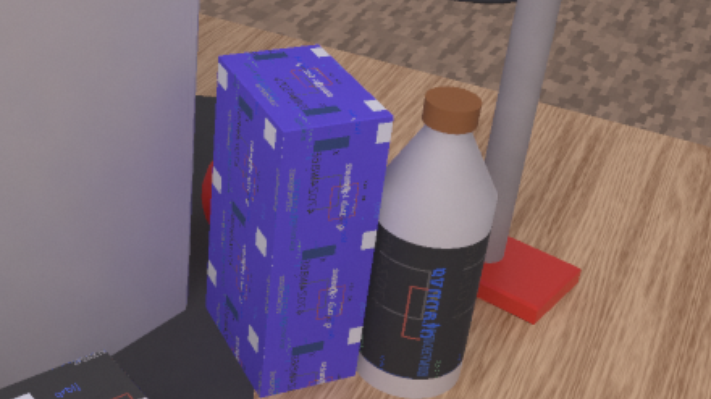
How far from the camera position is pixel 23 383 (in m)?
0.49

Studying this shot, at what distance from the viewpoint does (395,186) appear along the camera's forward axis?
606 mm

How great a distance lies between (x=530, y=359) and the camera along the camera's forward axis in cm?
70.6

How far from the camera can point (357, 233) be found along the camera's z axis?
611mm

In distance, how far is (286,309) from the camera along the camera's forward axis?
61.7 cm

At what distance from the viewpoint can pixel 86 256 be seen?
23.82 inches

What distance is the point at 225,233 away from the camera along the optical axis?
65.4 centimetres

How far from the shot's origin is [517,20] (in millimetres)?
680

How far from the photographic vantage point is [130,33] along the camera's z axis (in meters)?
0.56
